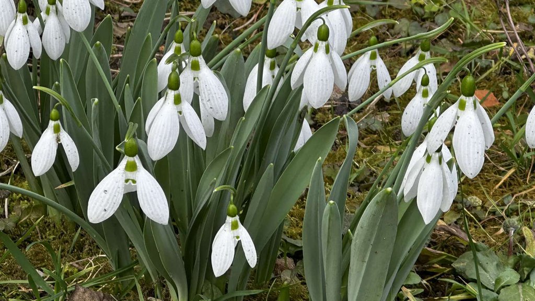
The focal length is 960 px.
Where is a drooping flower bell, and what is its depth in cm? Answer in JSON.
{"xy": [465, 130], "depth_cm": 35.6}
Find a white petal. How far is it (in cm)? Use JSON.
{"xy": [469, 143], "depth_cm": 35.5}
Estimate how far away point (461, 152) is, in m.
0.356
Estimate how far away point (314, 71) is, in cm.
38.8
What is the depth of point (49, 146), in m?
0.409
